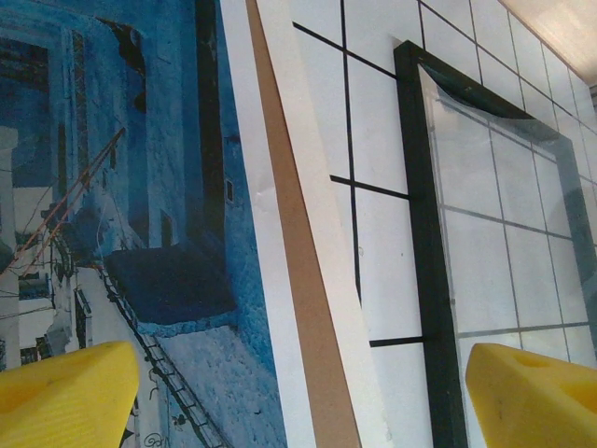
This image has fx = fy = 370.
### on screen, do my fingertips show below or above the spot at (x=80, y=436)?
above

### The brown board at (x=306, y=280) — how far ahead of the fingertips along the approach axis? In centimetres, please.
9.7 cm

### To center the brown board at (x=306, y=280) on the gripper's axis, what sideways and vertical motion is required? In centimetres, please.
0.3 cm to the right; 4.3 cm down

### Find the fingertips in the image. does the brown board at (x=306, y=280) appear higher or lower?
higher

